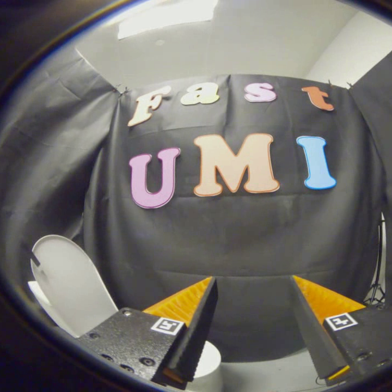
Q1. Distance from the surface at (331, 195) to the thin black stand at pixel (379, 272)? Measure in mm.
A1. 552 mm

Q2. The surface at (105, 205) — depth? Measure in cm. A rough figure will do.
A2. 85 cm

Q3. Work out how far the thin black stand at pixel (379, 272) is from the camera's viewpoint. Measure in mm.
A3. 398 mm

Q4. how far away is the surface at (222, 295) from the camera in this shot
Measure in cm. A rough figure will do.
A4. 56 cm

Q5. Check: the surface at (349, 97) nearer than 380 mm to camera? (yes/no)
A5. no

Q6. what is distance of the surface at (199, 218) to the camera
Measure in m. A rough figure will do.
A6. 0.69 m

